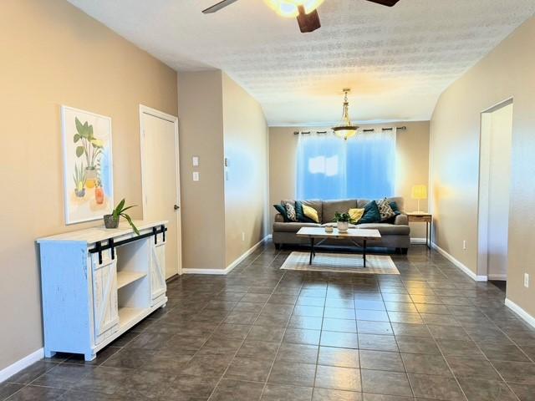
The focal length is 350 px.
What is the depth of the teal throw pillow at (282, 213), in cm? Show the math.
Edges: (276, 204), (288, 221)
Physical span ≈ 39.5 cm
Apparent span = √((288 - 276)² + (221 - 204)²) = 21 px
Distance from the camera = focal length · physical span / apparent span = 350 · 39.5 / 21 = 658.3 cm
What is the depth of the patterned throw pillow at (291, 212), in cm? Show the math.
Edges: (288, 202), (292, 221)
Physical span ≈ 37.8 cm
Apparent span = √((292 - 288)² + (221 - 202)²) = 19 px
Distance from the camera = focal length · physical span / apparent span = 350 · 37.8 / 19 = 696.3 cm
